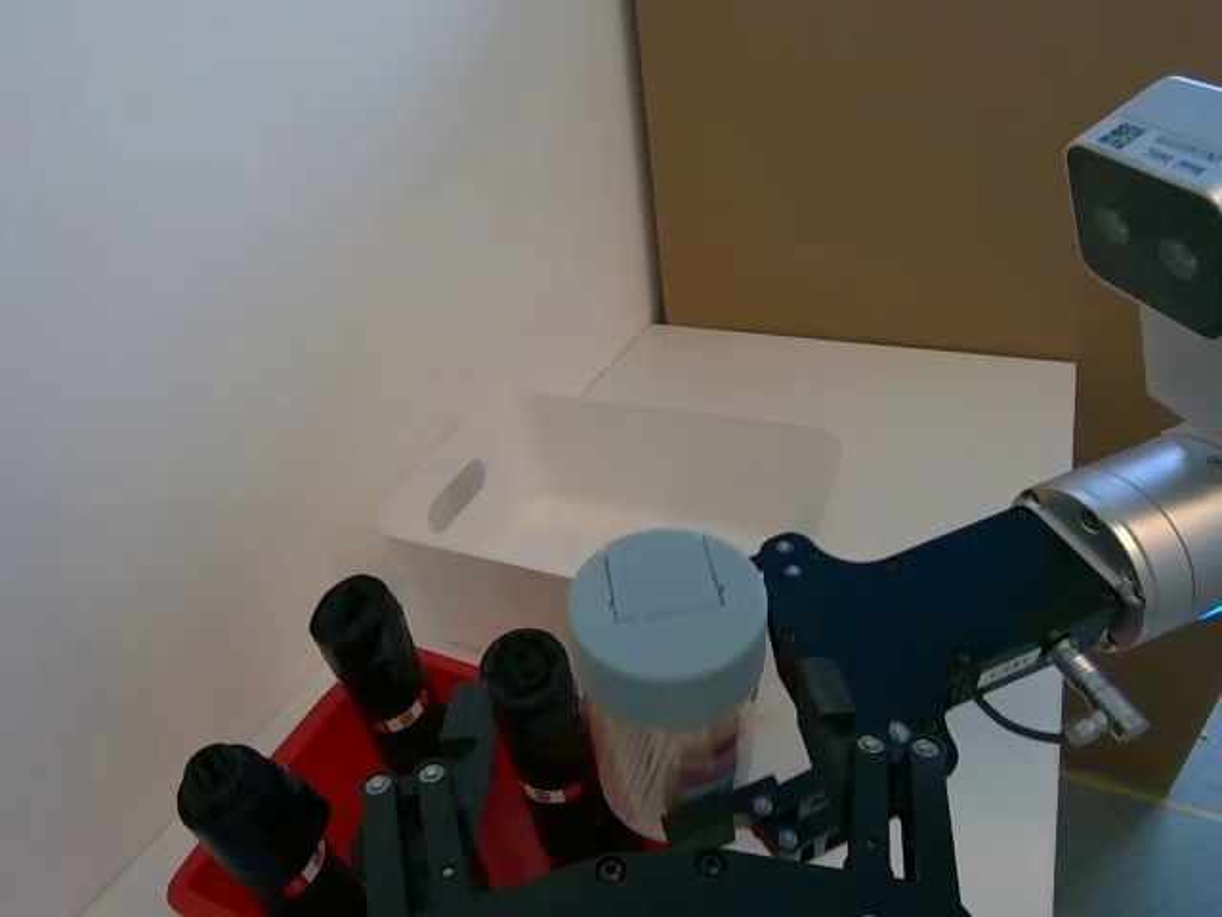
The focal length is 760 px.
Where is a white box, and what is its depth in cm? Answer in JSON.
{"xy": [545, 478], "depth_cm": 68.2}
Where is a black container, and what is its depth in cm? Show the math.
Location: (358, 625)
Opposite edges: (349, 692), (416, 653)
Size in the image = √((416 − 349)² + (692 − 653)²) = 78 px
Physical size ≈ 3.8 cm
Distance from the camera = focal length × physical size / size in the image = 760 × 3.8 / 78 = 37.0 cm
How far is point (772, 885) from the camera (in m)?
0.13
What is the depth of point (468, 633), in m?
0.54
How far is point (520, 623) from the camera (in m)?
0.51
